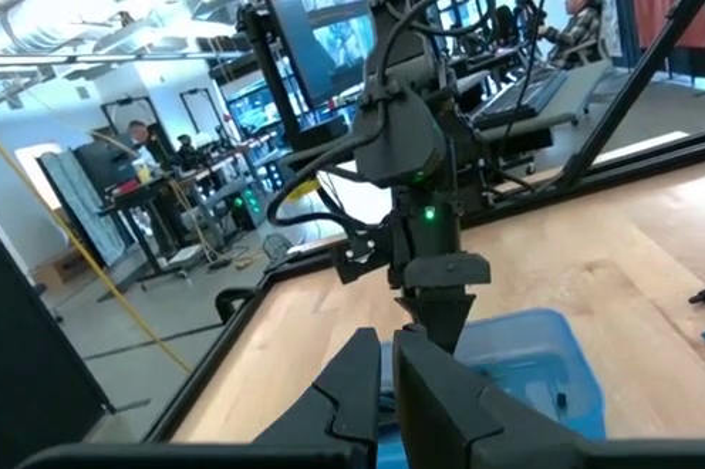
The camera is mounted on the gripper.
Operator: Lateral offset, tool tip to the box located at (520,346), in cm?
Robot: right 14.6
Operator: Per the end effector's camera, does it need to go up or down to point at the box located at (520,346)?
Robot: down
Operator: What is the projected distance from the fingertips to the box located at (520,346) along the approach direction, in cm?
Robot: 24.7
